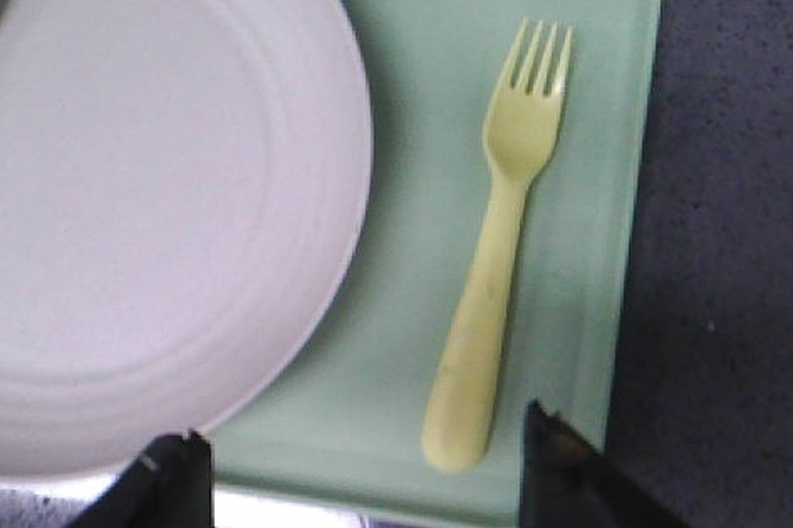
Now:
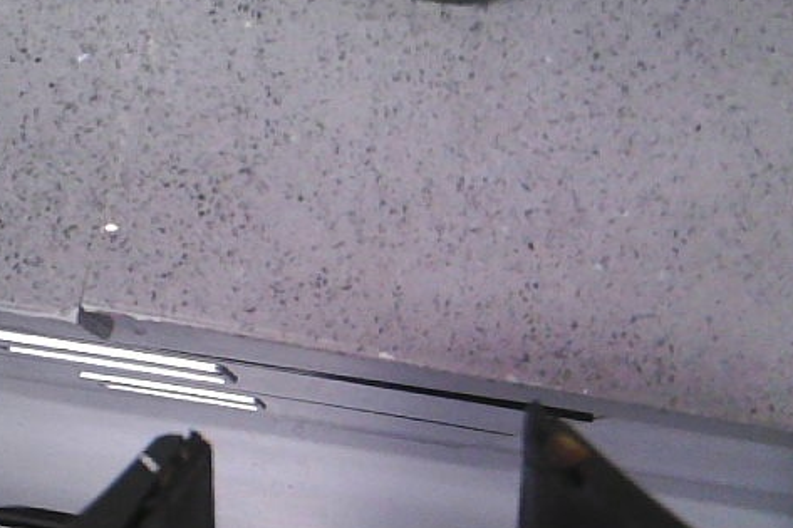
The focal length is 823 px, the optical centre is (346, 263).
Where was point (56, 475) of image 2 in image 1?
hidden
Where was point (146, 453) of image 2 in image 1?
on the gripper
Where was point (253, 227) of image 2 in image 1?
out of view
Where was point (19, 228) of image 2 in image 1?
out of view
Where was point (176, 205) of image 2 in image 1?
out of view
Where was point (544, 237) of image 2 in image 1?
out of view
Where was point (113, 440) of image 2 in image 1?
hidden
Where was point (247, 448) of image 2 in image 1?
hidden
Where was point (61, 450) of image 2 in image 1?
hidden
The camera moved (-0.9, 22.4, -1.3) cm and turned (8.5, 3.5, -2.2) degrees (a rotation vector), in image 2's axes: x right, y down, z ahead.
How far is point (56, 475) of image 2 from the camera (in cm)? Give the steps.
Same point in image 1: hidden, so can't triangulate
Depth ≈ 110.0 cm
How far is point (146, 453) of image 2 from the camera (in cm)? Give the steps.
Same point in image 1: it moves with the camera, so can't triangulate
Depth ≈ 10.5 cm
